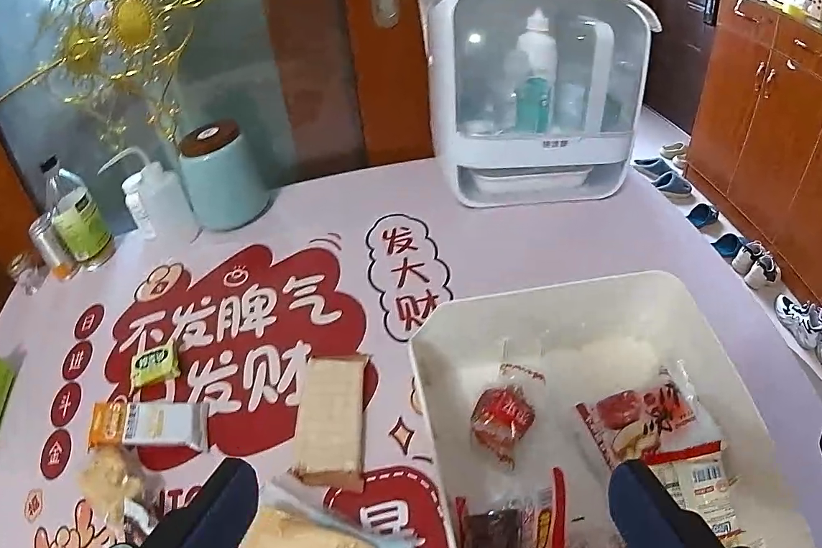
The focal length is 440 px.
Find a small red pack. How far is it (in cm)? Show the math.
Pixel: (504, 415)
Edges: (477, 399), (532, 424)
Apparent size = sqrt((532 - 477)^2 + (424 - 399)^2) = 60 px
Actual size ≈ 4.7 cm
Distance from the camera = focal length * actual size / apparent size = 440 * 4.7 / 60 = 34.5 cm
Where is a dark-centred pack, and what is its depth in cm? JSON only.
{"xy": [504, 537], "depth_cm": 27.7}
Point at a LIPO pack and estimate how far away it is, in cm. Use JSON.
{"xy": [698, 487], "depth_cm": 26.1}
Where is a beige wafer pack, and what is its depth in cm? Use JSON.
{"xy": [331, 422], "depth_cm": 35.2}
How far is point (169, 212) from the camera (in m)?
0.502
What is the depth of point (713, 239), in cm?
155.8
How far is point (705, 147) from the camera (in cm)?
162.9
